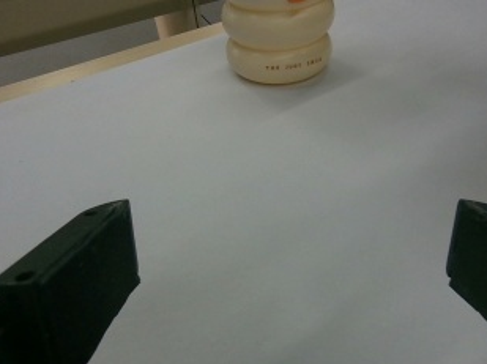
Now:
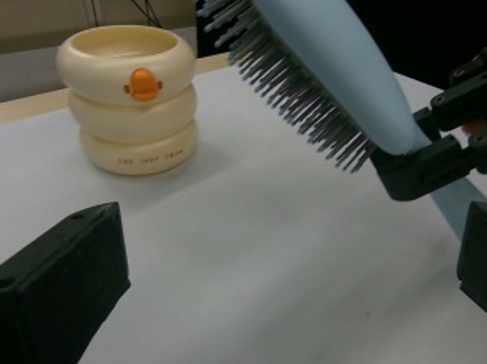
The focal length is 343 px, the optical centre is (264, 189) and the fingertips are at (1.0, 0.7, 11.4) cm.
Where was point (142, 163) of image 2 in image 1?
[287, 68]
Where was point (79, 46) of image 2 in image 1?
out of view
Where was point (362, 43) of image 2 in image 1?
out of view
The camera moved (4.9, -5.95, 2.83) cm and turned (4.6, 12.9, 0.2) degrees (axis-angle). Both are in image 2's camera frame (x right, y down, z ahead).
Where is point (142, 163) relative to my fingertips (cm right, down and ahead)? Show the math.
Match in image 1: (287, 68)
Lens distortion: small
With the camera's turn undone = (287, 68) rotated by (-4.6, -12.9, -0.2) degrees = (209, 97)
Parallax in x = 209 - 142 = 67 px
Pixels from centre = 209 - 264 = -55 px
Depth = (focal length * move right - pixels from centre * move ahead) / parallax = (343 * 4.9 - (-55) * 2.83) / 67 = (1680.7 - (-155.65)) / 67 = 1836.35 / 67 = 27.4 cm
Right of the camera = (x - centre x) * depth / focal length = (142 - 264) * 27.4 / 343 = -9.7 cm
Down from the camera = (y - centre y) * depth / focal length = (163 - 189) * 27.4 / 343 = -2.1 cm
From the fingertips = (right, down, depth) - fingertips = (-9.7, -2.1, 27.4) - (1.0, 0.7, 11.4) = (-10.7, -2.8, 16.0) cm
Would closing now pinch that exact spot? no
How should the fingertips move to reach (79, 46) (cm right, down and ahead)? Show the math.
Match in image 1: out of view, so can't triangulate
Depth by eye ≈ 26.5 cm
Right of the camera ≈ -14.5 cm
Down from the camera ≈ -11.2 cm
From the fingertips = (right, down, depth) - fingertips = (-14.5, -11.2, 26.5) - (1.0, 0.7, 11.4) = (-15.5, -11.9, 15.1) cm
Would closing now pinch that exact spot? no
